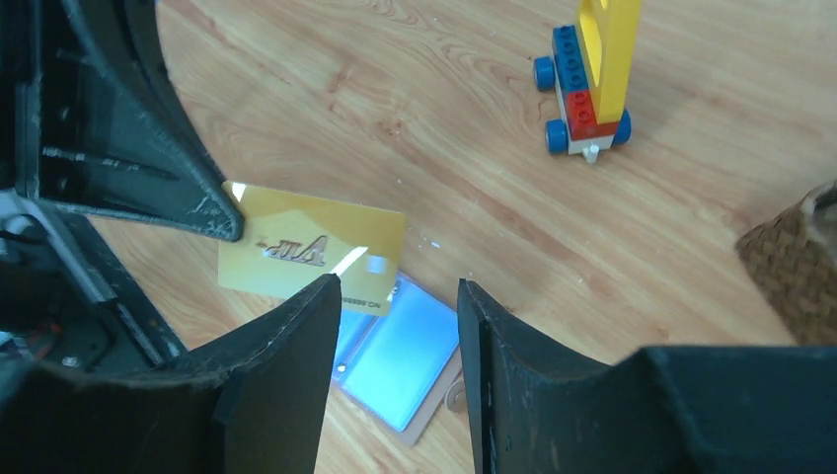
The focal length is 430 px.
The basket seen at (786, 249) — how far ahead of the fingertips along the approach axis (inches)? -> Close to 2.8 inches.
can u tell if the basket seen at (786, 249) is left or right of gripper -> Should be right.
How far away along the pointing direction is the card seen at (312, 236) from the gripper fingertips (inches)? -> Approximately 1.7 inches.
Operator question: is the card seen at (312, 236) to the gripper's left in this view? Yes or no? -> Yes.
